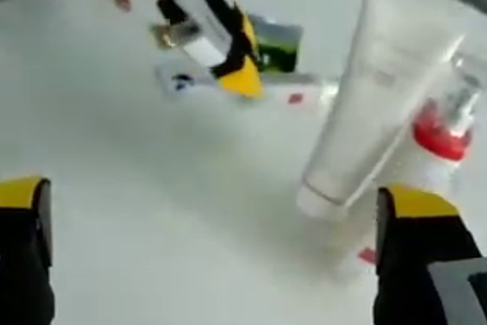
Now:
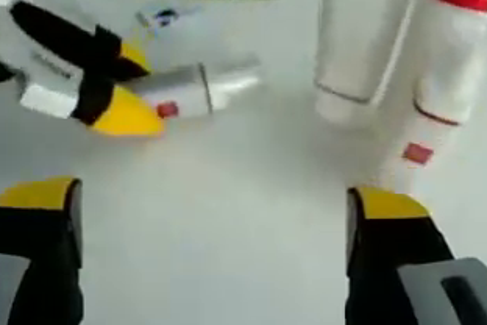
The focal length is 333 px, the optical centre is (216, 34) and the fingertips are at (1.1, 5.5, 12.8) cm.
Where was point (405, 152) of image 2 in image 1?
[362, 253]
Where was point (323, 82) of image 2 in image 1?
[310, 181]
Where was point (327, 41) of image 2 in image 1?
[322, 151]
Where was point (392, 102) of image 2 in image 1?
[360, 211]
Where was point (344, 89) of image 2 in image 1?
[325, 190]
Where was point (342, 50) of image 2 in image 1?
[332, 162]
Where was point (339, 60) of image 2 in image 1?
[328, 168]
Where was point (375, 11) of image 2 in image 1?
[367, 138]
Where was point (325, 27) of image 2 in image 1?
[324, 141]
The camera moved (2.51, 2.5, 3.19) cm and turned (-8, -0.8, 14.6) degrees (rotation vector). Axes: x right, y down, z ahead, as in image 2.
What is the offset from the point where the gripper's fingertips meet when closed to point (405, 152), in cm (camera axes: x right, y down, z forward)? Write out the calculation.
Same point in image 1: (362, 253)
Lens distortion: too large to triangulate
Depth ≈ 14.1 cm
Right of the camera ≈ 9.5 cm
Down from the camera ≈ 5.9 cm
From the fingertips = (right, down, depth) - fingertips = (9.5, 5.9, 14.1) - (1.1, 5.5, 12.8) = (8.4, 0.4, 1.3) cm
Is that point where the fingertips would close? no
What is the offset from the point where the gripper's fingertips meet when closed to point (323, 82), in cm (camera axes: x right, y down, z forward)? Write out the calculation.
Same point in image 1: (310, 181)
Lens distortion: too large to triangulate
Depth ≈ 19.9 cm
Right of the camera ≈ 6.7 cm
Down from the camera ≈ 2.9 cm
From the fingertips = (right, down, depth) - fingertips = (6.7, 2.9, 19.9) - (1.1, 5.5, 12.8) = (5.6, -2.6, 7.1) cm
Is that point where the fingertips would close? no
